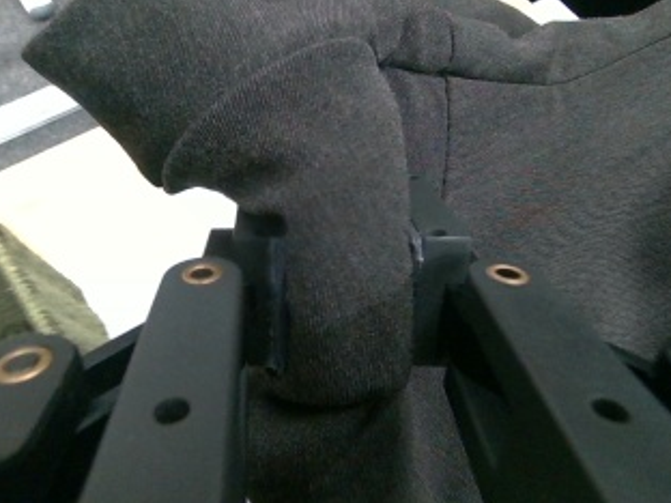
Work out how far the spot at (353, 181) is from the spot at (250, 91). (Unit: cm) Return JSON.
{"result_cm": 2.4}
hey which is further back, the spot at (41, 286) or the spot at (323, 123)
Return JSON.
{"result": "spot at (41, 286)"}
Quick one: depth of the spot at (362, 248) (cm)? Return JSON.
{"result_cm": 8.6}
